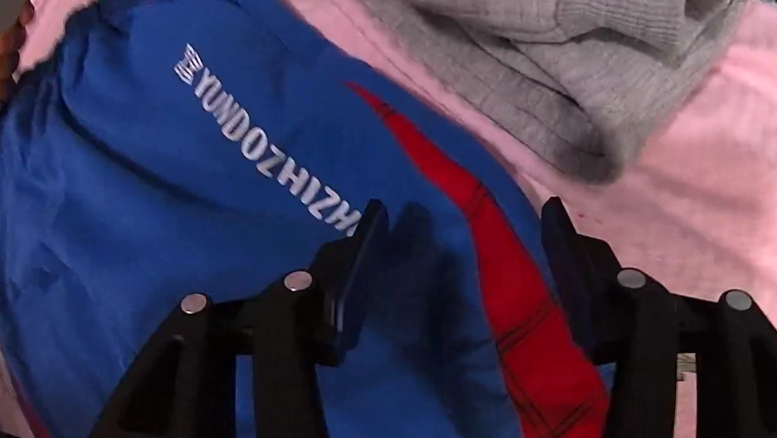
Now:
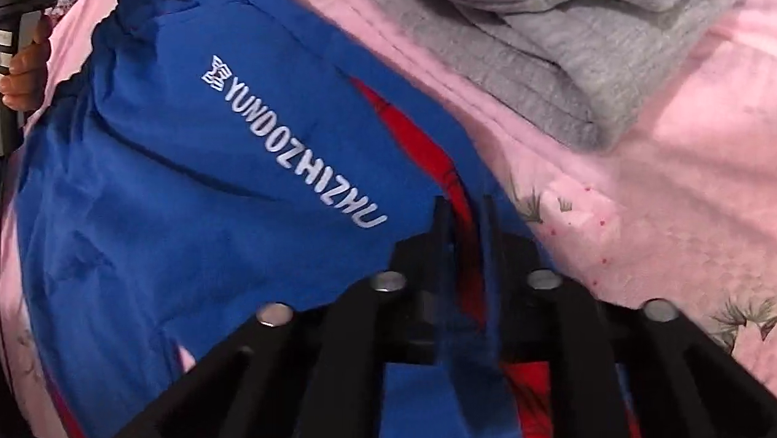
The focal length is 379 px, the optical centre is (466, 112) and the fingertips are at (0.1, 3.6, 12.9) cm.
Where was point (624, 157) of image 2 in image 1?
[621, 187]
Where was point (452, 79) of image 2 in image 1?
[450, 98]
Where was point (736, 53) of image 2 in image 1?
[725, 87]
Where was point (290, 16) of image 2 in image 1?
[282, 22]
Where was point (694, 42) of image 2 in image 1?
[697, 81]
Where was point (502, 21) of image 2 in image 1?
[514, 47]
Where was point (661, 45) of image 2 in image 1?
[671, 84]
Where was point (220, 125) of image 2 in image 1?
[191, 125]
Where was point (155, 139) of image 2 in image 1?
[121, 138]
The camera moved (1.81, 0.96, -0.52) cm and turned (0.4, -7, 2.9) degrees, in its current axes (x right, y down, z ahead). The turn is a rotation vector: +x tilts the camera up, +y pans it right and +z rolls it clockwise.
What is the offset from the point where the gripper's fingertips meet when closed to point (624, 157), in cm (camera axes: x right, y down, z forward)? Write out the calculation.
Same point in image 1: (621, 187)
Lens distortion: small
Without the rotation = (621, 187) rotated by (-0.4, 7, -2.9) degrees = (682, 185)
Parallax in x = 682 - 624 = 58 px
Pixels from centre = 682 - 466 = 216 px
Depth = (focal length · move right - pixels from centre · move ahead) / parallax = (379 · 1.81 - 216 · (-0.52)) / 58 = (685.99 - (-112.32)) / 58 = 798.31 / 58 = 13.8 cm
Right of the camera ≈ 6.2 cm
Down from the camera ≈ 1.8 cm
From the fingertips = (right, down, depth) - fingertips = (6.2, 1.8, 13.8) - (0.1, 3.6, 12.9) = (6.1, -1.8, 0.9) cm
If I closed now, would that point be between the fingertips? no
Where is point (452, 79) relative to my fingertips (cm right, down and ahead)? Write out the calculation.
Same point in image 1: (450, 98)
Lens distortion: small
Without the rotation = (450, 98) rotated by (-0.4, 7, -2.9) degrees = (496, 100)
Parallax in x = 496 - 452 = 44 px
Pixels from centre = 496 - 466 = 30 px
Depth = (focal length · move right - pixels from centre · move ahead) / parallax = (379 · 1.81 - 30 · (-0.52)) / 44 = (685.99 - (-15.6)) / 44 = 701.59 / 44 = 15.9 cm
Right of the camera = (x - centre x) · depth / focal length = (452 - 466) · 15.9 / 379 = -0.6 cm
Down from the camera = (y - centre y) · depth / focal length = (79 - 112) · 15.9 / 379 = -1.4 cm
From the fingertips = (right, down, depth) - fingertips = (-0.6, -1.4, 15.9) - (0.1, 3.6, 12.9) = (-0.7, -5.0, 3.0) cm
If I closed now, would that point be between the fingertips? no
